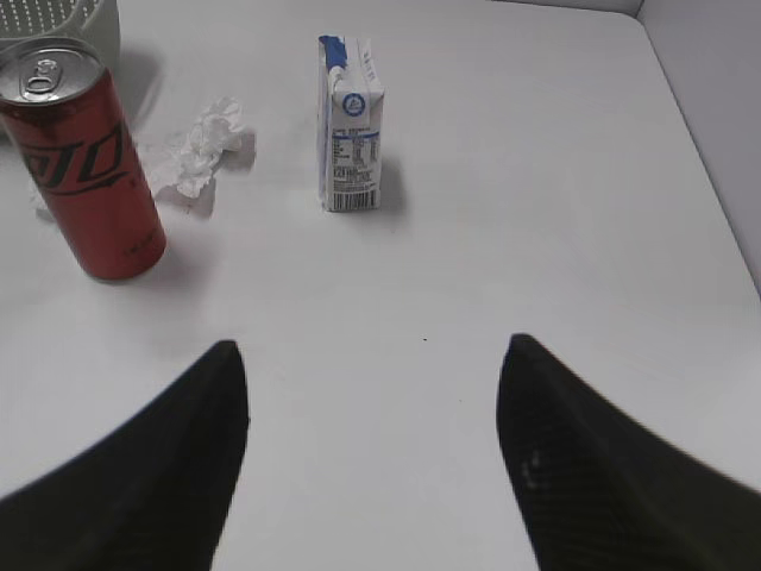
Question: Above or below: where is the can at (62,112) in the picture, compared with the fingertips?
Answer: Above.

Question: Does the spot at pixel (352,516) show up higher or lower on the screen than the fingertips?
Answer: Lower.

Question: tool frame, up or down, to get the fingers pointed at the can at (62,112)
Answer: Up.

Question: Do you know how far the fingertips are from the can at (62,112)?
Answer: 234 mm.

